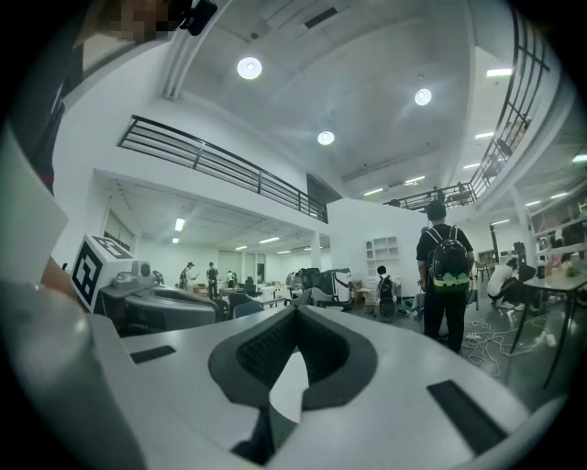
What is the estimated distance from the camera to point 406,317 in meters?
2.526

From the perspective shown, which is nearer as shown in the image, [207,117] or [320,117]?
[207,117]

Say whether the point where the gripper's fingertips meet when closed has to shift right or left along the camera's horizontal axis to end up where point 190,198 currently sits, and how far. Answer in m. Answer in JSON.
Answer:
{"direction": "left", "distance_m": 2.546}

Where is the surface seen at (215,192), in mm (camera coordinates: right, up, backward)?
(-1887, 1013, -2940)

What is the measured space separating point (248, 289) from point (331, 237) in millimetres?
4740

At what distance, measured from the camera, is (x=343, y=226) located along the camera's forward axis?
18.073 ft

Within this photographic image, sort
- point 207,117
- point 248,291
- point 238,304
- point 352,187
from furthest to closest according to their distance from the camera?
point 352,187, point 248,291, point 207,117, point 238,304

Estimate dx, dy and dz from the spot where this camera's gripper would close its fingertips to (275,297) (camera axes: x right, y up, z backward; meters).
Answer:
(-0.532, -1.718, -3.574)

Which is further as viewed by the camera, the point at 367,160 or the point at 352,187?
the point at 352,187

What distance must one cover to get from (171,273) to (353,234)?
8.874m

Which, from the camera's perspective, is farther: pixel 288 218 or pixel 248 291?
pixel 248 291

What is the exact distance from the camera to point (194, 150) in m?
2.695

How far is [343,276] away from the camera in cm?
410.9

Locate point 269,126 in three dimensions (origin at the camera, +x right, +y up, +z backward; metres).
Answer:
(-0.993, 4.230, -4.519)

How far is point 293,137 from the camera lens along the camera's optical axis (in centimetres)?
511.5

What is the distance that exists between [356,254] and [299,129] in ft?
17.937

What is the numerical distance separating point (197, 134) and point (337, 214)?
567.0 centimetres

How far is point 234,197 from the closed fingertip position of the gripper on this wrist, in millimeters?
3643

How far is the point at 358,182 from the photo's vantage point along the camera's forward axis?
27.407 feet

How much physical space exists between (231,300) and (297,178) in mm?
5154

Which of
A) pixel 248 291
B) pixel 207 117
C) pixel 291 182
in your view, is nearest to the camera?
pixel 207 117

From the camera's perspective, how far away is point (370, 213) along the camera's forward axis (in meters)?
4.926

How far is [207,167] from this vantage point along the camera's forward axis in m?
2.887

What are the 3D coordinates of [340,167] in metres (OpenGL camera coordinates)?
(2.604, 3.827, -7.176)

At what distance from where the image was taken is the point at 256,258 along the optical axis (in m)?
7.888

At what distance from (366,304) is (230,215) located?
210.13 inches

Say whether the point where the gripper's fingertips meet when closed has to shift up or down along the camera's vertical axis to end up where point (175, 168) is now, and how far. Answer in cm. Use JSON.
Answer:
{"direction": "up", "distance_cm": 150.1}
